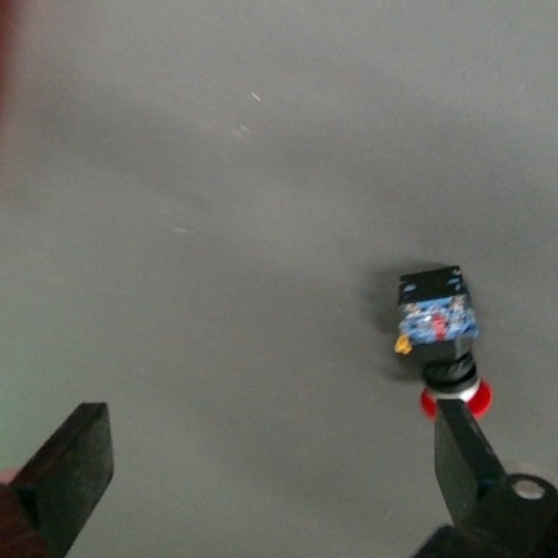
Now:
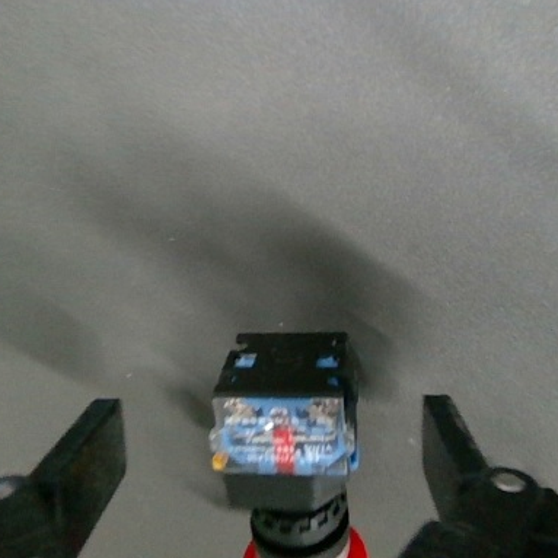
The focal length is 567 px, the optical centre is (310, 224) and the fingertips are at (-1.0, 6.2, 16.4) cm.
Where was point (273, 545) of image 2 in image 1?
[439, 382]
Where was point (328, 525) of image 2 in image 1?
[466, 365]
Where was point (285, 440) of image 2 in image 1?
[439, 322]
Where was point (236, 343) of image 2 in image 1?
[400, 280]
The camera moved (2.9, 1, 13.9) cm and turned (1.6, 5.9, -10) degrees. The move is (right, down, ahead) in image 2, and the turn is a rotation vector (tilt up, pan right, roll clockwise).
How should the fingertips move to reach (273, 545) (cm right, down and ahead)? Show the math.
Same point in image 1: (439, 382)
Lens distortion: small
Without the rotation = (439, 382) rotated by (-1.6, -5.9, 10) degrees = (350, 411)
Parallax in y = 411 - 545 = -134 px
Pixels from centre = 411 - 224 = 187 px
Depth = (focal length · move down - pixels from centre · move ahead) / parallax = (567 · 1 - 187 · 13.9) / (-134) = (567 - 2599.3) / (-134) = -2032.3 / (-134) = 15.2 cm
Right of the camera = (x - centre x) · depth / focal length = (273 - 310) · 15.2 / 567 = -1.0 cm
Down from the camera = (y - centre y) · depth / focal length = (545 - 224) · 15.2 / 567 = 8.6 cm
Offset = (right, down, depth) - fingertips = (-1.0, 8.6, 15.2) - (-1.0, 6.2, 16.4) = (0.0, 2.4, -1.2) cm
Between the fingers? no
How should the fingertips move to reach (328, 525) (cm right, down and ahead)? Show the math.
Same point in image 1: (466, 365)
Lens distortion: small
Without the rotation = (466, 365) rotated by (-1.6, -5.9, 10) degrees = (378, 399)
Parallax in y = 399 - 525 = -126 px
Pixels from centre = 399 - 224 = 175 px
Depth = (focal length · move down - pixels from centre · move ahead) / parallax = (567 · 1 - 175 · 13.9) / (-126) = (567 - 2432.5) / (-126) = -1865.5 / (-126) = 14.8 cm
Right of the camera = (x - centre x) · depth / focal length = (328 - 310) · 14.8 / 567 = 0.5 cm
Down from the camera = (y - centre y) · depth / focal length = (525 - 224) · 14.8 / 567 = 7.9 cm
Offset = (right, down, depth) - fingertips = (0.5, 7.9, 14.8) - (-1.0, 6.2, 16.4) = (1.5, 1.7, -1.6) cm
Between the fingers? maybe
